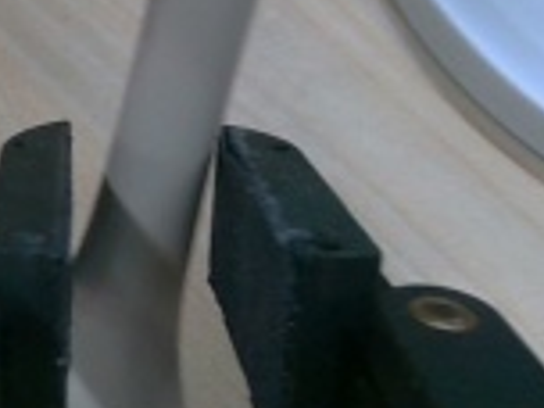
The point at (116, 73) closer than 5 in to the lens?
no
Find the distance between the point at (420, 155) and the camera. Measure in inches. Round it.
It's about 7 in away.
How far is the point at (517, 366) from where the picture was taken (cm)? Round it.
Maybe 7 cm.
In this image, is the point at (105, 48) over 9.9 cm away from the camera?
yes
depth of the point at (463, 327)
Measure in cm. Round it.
Somewhere near 7 cm.
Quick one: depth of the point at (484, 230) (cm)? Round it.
Depth: 17 cm.
